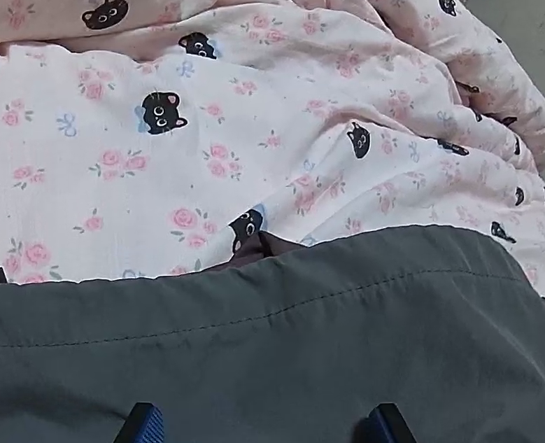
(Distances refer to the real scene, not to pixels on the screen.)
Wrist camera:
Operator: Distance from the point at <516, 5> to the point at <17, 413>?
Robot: 2024 mm
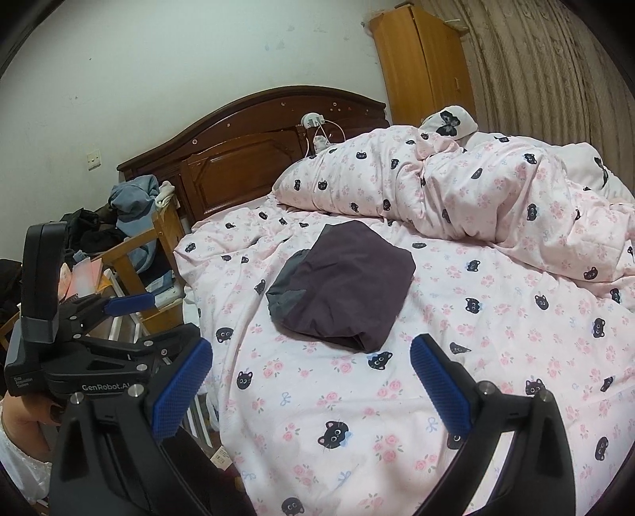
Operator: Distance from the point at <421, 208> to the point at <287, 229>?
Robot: 372 mm
